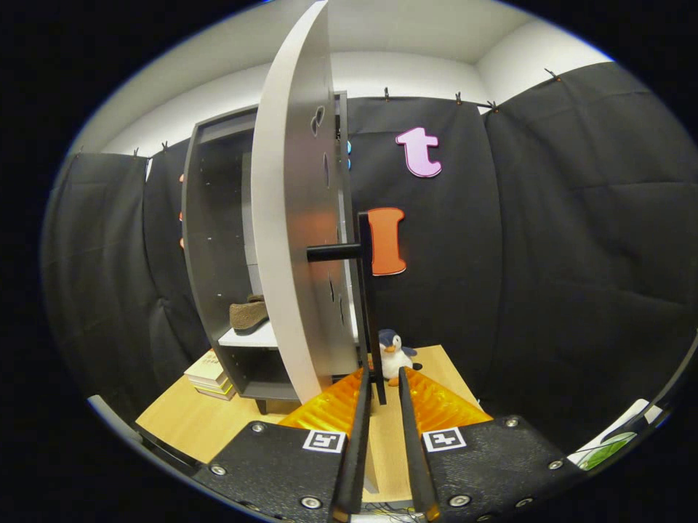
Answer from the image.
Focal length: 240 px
Prompt: What is the distance between the camera and the penguin seen at 393,355?
A. 430.8 cm B. 124.1 cm C. 66.6 cm D. 231.2 cm
Response: C. 66.6 cm

Prompt: What is the distance between the camera and the shelf seen at 250,337?
A. 70.5 cm B. 100.7 cm C. 49.3 cm
Response: C. 49.3 cm

Prompt: What is the distance between the camera and the spot at 496,311?
A. 189.8 cm B. 758.1 cm C. 94.9 cm D. 379.3 cm
Response: C. 94.9 cm

Prompt: What is the distance between the camera and the cabinet seen at 214,240?
A. 26.9 cm B. 55.4 cm
Response: B. 55.4 cm

Prompt: What is the distance between the camera and the spot at 248,128?
A. 27.4 cm B. 17.5 cm C. 43.0 cm D. 11.1 cm
Response: C. 43.0 cm

Prompt: What is the distance between the camera and the spot at 249,344?
A. 47.2 cm B. 28.6 cm
Response: A. 47.2 cm

